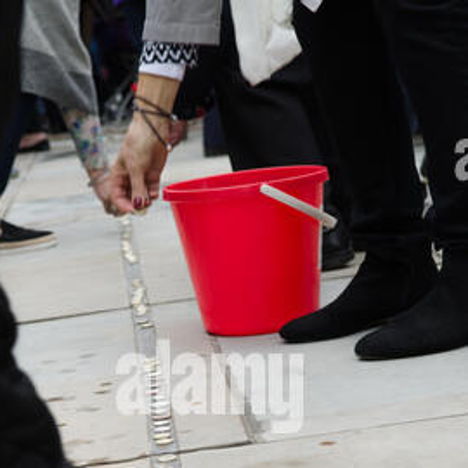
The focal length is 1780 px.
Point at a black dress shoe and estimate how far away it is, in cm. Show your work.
Location: (370, 295)
Opposite edges: (292, 342), (432, 259)
Apparent size = sqrt((432 - 292)^2 + (342 - 259)^2) = 163 px
Real size: about 26.0 cm
Distance from the camera = focal length * real size / apparent size = 1780 * 26.0 / 163 = 283.9 cm
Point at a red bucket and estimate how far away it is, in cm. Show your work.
Location: (250, 247)
Opposite edges: (243, 172), (259, 333)
Apparent size = sqrt((259 - 243)^2 + (333 - 172)^2) = 162 px
Real size: about 26.0 cm
Distance from the camera = focal length * real size / apparent size = 1780 * 26.0 / 162 = 285.7 cm
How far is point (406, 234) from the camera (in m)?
2.845
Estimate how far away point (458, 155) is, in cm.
262.4
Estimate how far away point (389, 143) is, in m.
2.814
